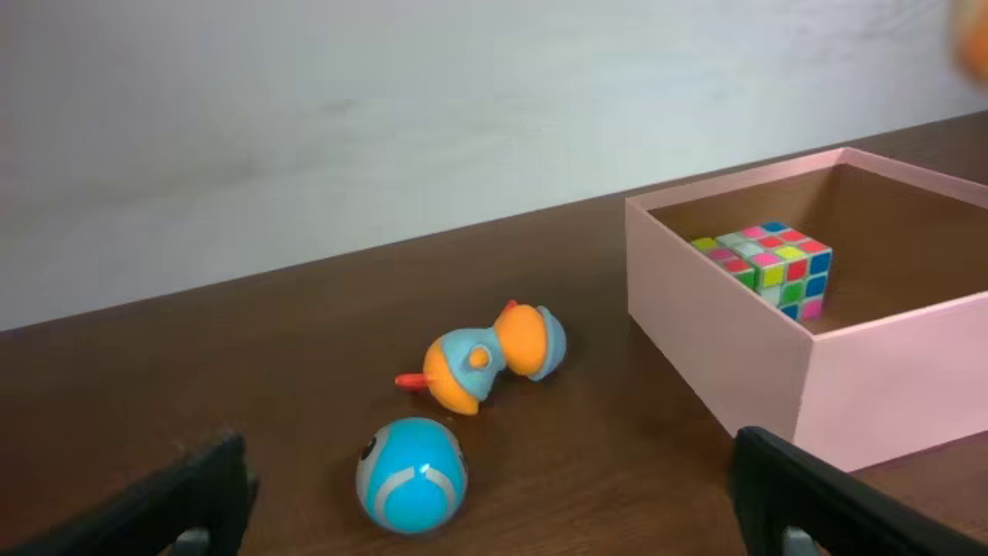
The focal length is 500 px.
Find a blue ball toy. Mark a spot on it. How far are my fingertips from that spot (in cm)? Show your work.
Where the fingertips would meet: at (489, 456), depth ~ 9.5 cm
Blue ball toy: at (409, 468), depth ~ 24.9 cm
Forward = object depth - fingertip depth = 24.9 - 9.5 = 15.4 cm
Right of the fingertips ~ -4.1 cm
Down from the fingertips ~ 6.1 cm
Straight-line distance = sqrt(forward**2 + right**2 + down**2) = sqrt(15.4**2 + (-4.1)**2 + 6.1**2) = 17.1 cm
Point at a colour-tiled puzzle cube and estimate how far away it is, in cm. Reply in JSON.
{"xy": [769, 255], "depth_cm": 35.5}
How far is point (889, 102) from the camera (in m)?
0.668
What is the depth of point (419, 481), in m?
0.247
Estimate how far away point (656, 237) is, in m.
0.336
